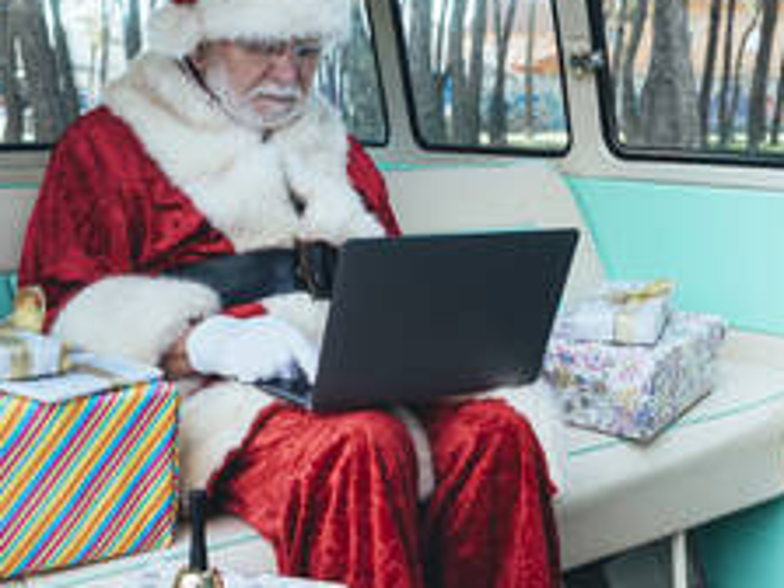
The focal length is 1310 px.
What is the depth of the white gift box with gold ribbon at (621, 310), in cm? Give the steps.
Edges: (562, 312), (670, 312)
Real size ≈ 25.3 cm
Apparent size = 670 - 562 = 108 px
Depth = focal length · real size / apparent size = 1310 · 25.3 / 108 = 306.9 cm
